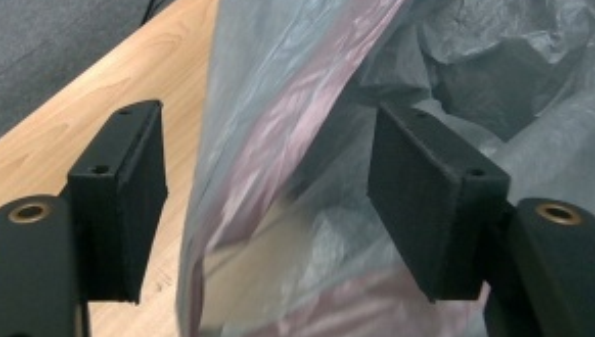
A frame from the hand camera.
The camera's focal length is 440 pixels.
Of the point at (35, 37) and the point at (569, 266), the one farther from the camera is the point at (35, 37).
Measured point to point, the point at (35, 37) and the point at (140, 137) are 1.428 m apart.
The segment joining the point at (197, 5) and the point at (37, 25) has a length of 1.016 m.
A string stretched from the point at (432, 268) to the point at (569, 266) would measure 0.024 m.
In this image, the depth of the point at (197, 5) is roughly 0.534 m.
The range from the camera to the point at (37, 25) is 1.255 m.
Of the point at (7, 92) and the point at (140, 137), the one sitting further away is the point at (7, 92).
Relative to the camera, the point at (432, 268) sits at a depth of 0.086 m.
